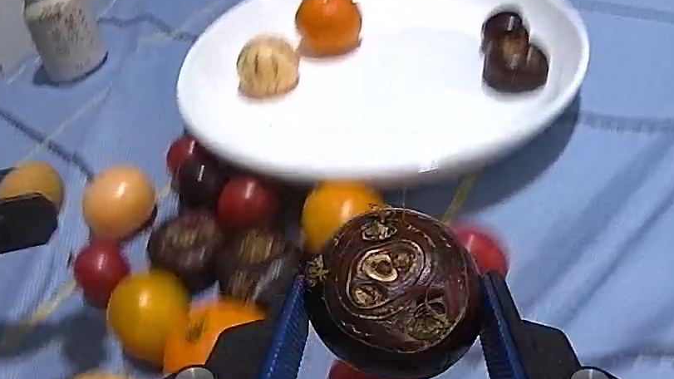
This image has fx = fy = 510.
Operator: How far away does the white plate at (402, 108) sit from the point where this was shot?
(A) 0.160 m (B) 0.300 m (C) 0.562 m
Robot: B
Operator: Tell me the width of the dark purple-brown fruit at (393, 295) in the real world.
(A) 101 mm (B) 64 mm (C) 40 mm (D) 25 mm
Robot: C
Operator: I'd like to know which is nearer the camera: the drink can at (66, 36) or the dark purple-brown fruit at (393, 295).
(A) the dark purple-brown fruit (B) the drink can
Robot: A
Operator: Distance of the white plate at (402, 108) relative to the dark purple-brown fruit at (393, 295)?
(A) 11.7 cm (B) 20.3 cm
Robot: B
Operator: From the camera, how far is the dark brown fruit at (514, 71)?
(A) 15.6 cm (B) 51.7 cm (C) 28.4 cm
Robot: C
